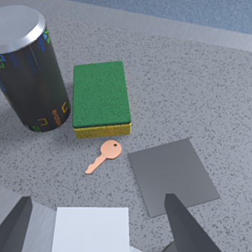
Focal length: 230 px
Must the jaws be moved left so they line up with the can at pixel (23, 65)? yes
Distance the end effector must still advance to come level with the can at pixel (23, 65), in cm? That'd be 11.6 centimetres.
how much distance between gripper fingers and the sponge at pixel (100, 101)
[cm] Roughly 16.8 centimetres.
